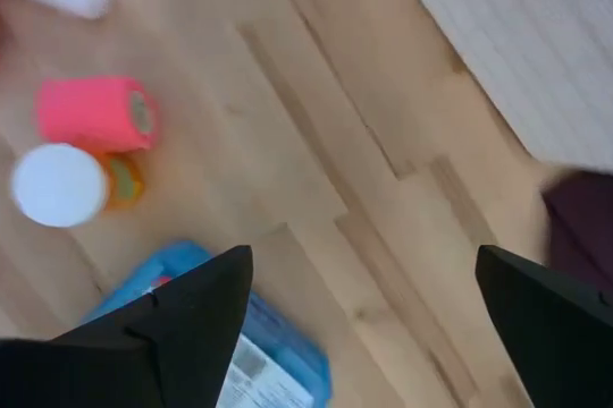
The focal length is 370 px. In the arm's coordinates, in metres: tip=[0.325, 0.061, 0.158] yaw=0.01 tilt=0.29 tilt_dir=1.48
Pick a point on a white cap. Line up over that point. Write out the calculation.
White cap: at (60, 179)
Where the gripper would land: (348, 214)
Error right in the picture ~ -0.160 m
Error up in the picture ~ 0.027 m
Picture right, in the arm's axes = (cos(yaw), sin(yaw)) = (cos(0.01), sin(0.01)) = (1.000, 0.010)
Picture up, in the arm's axes = (-sin(yaw), cos(yaw)) = (-0.010, 1.000)
Move = error right * picture right + error up * picture up = -0.160 * (1.000, 0.010) + 0.027 * (-0.010, 1.000) = (-0.160, 0.025) m
New position = tip + move = (0.325, 0.061) + (-0.160, 0.025) = (0.165, 0.086) m
Distance to move = sqrt((-0.160)**2 + 0.025**2) = 0.162 m
Lined up before the move (within 0.02 m)? 0.162 >= 0.02, so no
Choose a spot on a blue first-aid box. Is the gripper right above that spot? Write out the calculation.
Blue first-aid box: at (269, 330)
Where the gripper would land: (348, 214)
Error right in the picture ~ -0.054 m
Error up in the picture ~ -0.073 m
Picture right, in the arm's axes = (cos(yaw), sin(yaw)) = (cos(0.01), sin(0.01)) = (1.000, 0.010)
Picture up, in the arm's axes = (-sin(yaw), cos(yaw)) = (-0.010, 1.000)
Move = error right * picture right + error up * picture up = -0.054 * (1.000, 0.010) + (-0.073) * (-0.010, 1.000) = (-0.053, -0.074) m
New position = tip + move = (0.325, 0.061) + (-0.053, -0.074) = (0.272, -0.013) m
Distance to move = sqrt((-0.053)**2 + (-0.074)**2) = 0.091 m
Lined up (within 0.02 m)? 0.091 >= 0.02, so no
